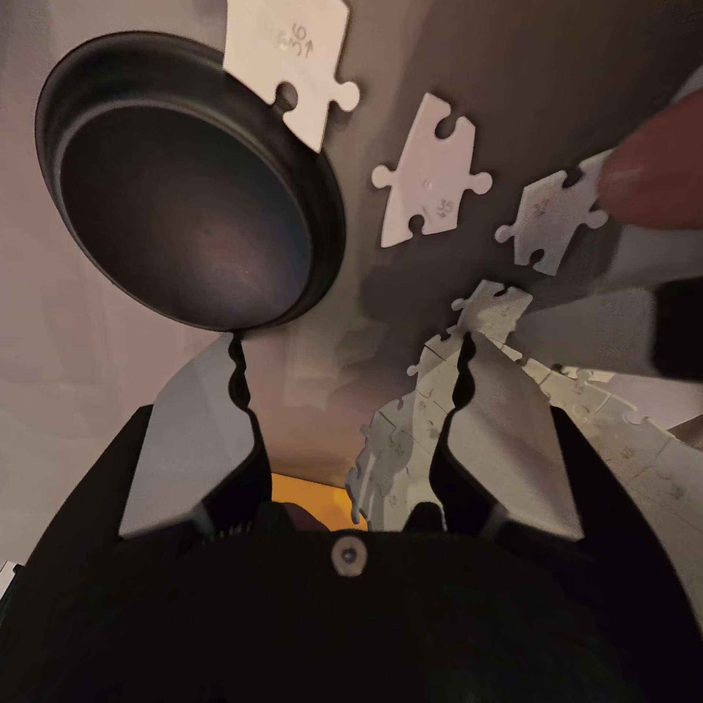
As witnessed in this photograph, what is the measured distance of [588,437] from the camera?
0.434ft

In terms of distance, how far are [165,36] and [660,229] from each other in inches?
4.32

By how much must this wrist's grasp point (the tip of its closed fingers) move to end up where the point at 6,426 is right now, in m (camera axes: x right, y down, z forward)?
(-0.228, 0.060, 0.052)

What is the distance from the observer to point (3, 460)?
0.235 meters

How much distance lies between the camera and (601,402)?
0.131 meters

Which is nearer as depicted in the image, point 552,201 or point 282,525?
point 282,525

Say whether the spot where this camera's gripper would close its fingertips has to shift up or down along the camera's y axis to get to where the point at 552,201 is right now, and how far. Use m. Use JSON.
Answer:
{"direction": "up", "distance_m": 0.037}

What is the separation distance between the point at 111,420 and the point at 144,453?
0.163 metres

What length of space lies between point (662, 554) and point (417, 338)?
10.1 centimetres

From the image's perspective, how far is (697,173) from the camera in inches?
1.70

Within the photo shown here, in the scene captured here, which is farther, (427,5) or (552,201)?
(552,201)

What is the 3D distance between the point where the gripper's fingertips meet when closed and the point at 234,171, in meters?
0.081

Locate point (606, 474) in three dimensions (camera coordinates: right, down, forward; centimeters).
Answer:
(5.7, 2.7, 6.6)

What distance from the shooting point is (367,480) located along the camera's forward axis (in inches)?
5.89

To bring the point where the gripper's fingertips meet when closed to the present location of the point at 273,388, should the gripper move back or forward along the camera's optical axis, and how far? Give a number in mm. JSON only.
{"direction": "forward", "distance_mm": 27}

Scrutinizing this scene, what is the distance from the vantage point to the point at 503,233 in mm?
100

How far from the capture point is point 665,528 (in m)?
0.103

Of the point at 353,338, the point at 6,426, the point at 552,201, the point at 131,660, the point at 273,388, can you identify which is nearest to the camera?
the point at 131,660

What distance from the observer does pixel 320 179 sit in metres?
0.086

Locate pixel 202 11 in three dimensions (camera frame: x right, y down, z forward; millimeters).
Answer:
(-33, -75, 65)

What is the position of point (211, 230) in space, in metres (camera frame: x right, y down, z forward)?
(-0.042, -0.037, 0.089)

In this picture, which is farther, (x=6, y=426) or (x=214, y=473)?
(x=6, y=426)

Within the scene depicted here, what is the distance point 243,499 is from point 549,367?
5.78 inches

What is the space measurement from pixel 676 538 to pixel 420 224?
0.137 m

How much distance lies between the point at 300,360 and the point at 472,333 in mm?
83

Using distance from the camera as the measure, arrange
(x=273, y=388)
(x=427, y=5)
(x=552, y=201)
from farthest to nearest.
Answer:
(x=273, y=388) > (x=552, y=201) > (x=427, y=5)

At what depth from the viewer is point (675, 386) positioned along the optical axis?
173mm
